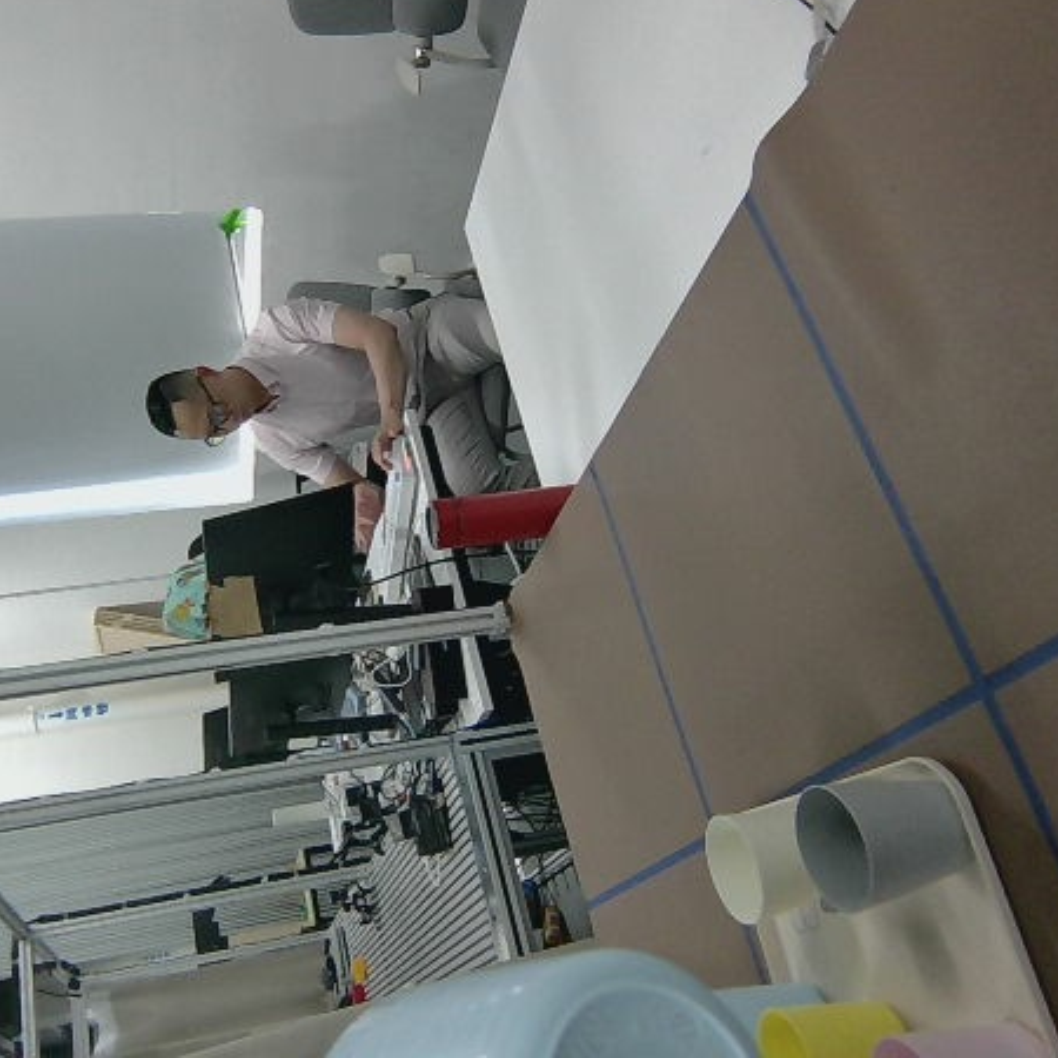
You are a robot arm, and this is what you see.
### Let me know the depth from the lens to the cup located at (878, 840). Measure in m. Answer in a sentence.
The z-distance from the camera to the cup located at (878, 840) is 0.632 meters.

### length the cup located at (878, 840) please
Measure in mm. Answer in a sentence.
The longest side of the cup located at (878, 840) is approximately 98 millimeters.

